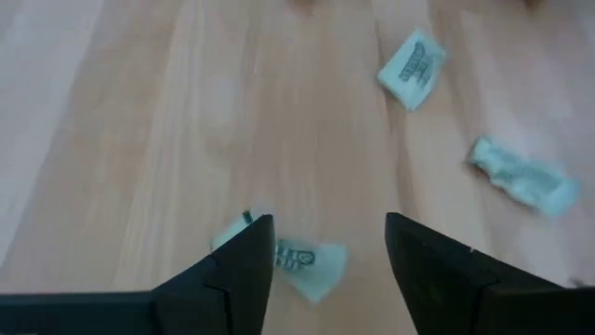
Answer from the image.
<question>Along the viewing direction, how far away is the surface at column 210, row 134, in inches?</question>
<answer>It's about 6.6 in away.</answer>
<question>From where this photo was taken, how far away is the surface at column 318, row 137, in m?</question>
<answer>That's 0.175 m.</answer>
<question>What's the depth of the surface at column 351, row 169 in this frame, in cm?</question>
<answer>Approximately 16.9 cm.</answer>
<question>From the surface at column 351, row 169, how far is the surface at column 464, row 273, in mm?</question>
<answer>Best guess: 108 mm.</answer>
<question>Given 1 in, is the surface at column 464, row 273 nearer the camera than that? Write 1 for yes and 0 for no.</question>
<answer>0</answer>
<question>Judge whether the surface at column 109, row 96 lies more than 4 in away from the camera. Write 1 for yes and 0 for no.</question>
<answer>1</answer>
